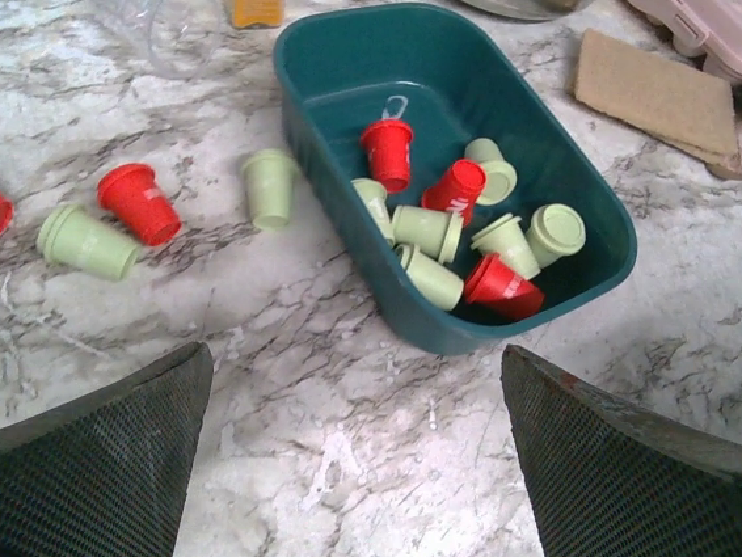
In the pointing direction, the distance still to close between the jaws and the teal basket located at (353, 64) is 11.4 in.
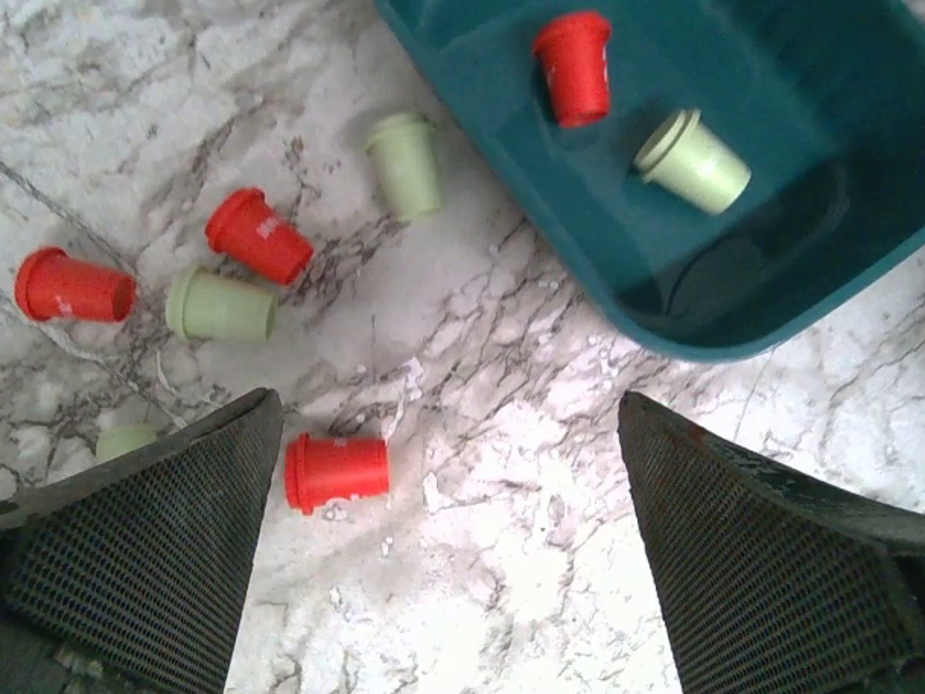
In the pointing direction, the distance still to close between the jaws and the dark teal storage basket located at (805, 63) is 7.3 in.
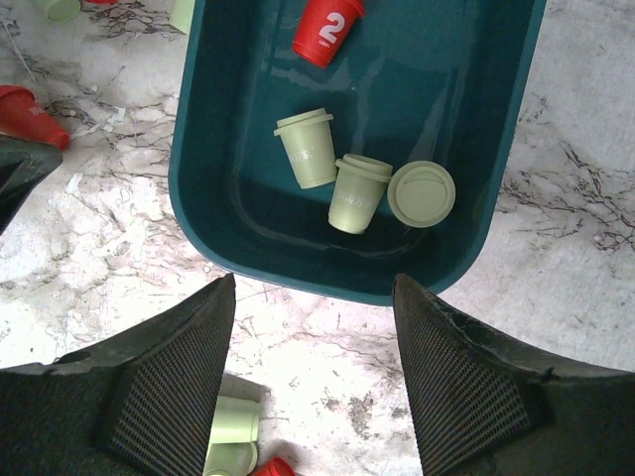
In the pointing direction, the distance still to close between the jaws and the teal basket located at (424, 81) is 6.0 in.
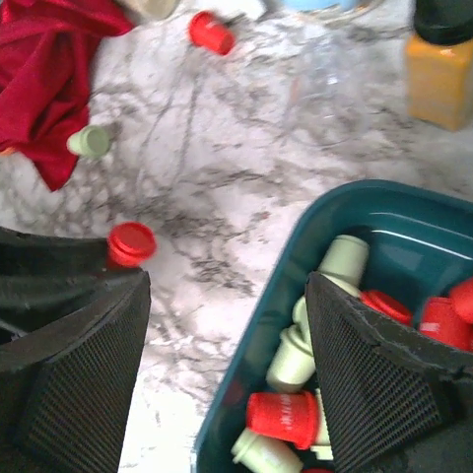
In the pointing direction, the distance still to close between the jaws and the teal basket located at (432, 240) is 3.4 in.
